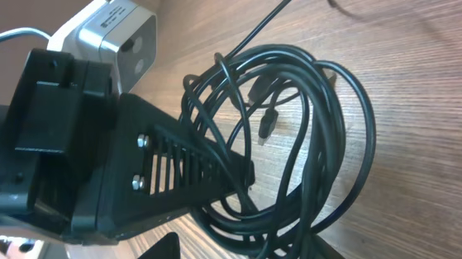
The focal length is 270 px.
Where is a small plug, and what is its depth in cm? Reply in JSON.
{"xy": [269, 119], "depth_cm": 27.9}
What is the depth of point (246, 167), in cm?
15.3
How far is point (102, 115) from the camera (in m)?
0.12
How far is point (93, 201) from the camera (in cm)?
10.7
